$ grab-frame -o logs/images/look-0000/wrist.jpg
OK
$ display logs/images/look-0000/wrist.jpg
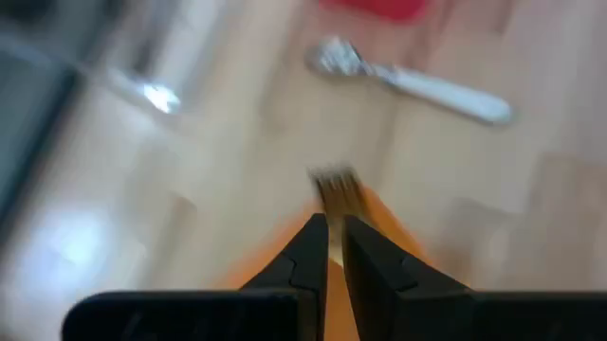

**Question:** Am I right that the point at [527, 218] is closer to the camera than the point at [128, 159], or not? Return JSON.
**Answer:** {"value": true}

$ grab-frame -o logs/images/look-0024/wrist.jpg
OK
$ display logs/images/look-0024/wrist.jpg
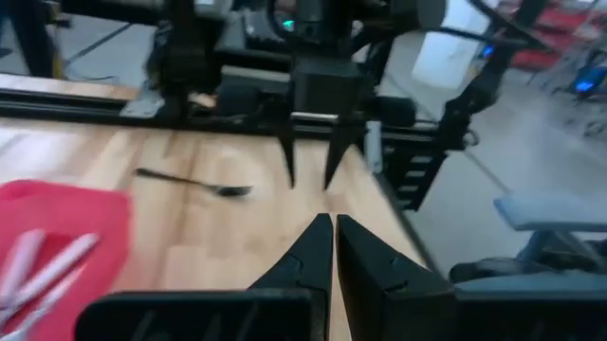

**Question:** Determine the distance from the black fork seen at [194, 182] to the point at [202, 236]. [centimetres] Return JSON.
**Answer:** {"value_cm": 10.8}

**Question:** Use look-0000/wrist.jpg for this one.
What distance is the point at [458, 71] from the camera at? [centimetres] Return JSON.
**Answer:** {"value_cm": 23.2}

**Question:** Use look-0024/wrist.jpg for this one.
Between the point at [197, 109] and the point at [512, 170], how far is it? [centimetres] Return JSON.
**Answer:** {"value_cm": 274.8}

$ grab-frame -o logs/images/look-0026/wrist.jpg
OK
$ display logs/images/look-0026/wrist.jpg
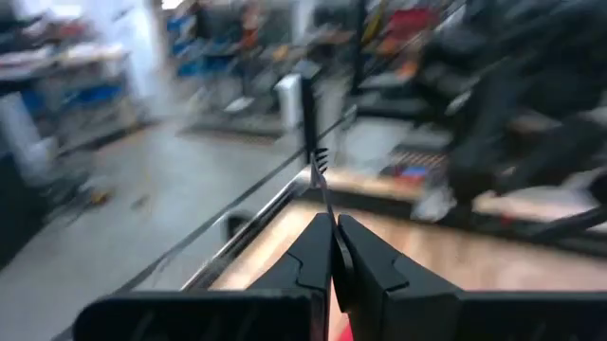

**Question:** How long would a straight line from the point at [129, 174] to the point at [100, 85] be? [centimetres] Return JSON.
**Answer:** {"value_cm": 188.2}

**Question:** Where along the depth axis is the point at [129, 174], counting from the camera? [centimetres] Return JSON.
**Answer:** {"value_cm": 293.8}

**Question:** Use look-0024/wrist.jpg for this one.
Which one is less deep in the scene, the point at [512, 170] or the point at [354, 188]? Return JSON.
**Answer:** {"value": "point at [354, 188]"}

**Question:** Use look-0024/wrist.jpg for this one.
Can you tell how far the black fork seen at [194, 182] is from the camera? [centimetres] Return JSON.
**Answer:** {"value_cm": 45.5}

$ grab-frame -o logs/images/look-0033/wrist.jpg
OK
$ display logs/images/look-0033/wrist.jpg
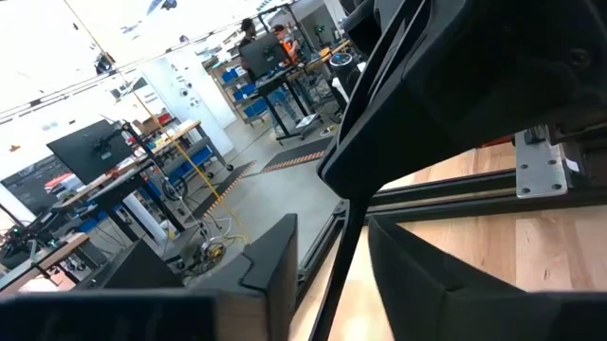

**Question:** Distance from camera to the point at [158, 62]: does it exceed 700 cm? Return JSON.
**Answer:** {"value": false}

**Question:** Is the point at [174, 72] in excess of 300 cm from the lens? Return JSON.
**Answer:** {"value": true}

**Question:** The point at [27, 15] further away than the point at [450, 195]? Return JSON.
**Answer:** {"value": true}

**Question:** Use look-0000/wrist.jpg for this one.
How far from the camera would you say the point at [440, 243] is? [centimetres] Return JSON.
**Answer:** {"value_cm": 20.9}

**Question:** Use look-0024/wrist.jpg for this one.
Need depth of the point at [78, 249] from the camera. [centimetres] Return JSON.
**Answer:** {"value_cm": 32.0}

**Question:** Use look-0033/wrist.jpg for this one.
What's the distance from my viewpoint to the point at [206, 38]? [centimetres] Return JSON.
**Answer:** {"value_cm": 524.6}

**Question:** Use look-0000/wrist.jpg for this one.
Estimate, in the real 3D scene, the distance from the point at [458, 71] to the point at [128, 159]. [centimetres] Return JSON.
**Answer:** {"value_cm": 30.7}

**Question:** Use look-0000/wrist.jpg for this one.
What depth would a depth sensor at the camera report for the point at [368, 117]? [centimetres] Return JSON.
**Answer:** {"value_cm": 24.3}

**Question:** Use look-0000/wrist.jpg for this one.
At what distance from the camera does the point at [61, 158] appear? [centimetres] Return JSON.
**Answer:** {"value_cm": 32.9}

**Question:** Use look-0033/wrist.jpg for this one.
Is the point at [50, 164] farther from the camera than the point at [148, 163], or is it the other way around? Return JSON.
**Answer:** {"value": "point at [50, 164]"}

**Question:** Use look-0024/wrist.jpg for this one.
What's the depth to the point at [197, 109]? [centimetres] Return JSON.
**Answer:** {"value_cm": 59.7}

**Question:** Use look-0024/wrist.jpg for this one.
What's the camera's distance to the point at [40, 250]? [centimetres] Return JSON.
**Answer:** {"value_cm": 31.8}

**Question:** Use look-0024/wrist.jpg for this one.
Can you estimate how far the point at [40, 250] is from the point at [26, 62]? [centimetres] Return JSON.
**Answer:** {"value_cm": 171.7}

